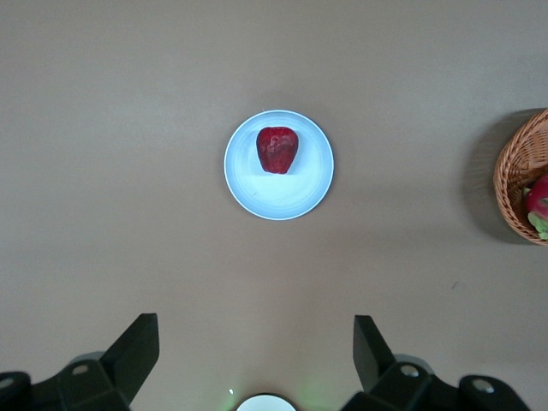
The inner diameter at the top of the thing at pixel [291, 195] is 18.4 centimetres.
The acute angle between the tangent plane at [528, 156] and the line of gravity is 72 deg.
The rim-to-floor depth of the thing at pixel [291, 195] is 1.5 centimetres.
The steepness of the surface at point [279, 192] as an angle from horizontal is 2 deg.
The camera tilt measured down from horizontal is 80 deg.
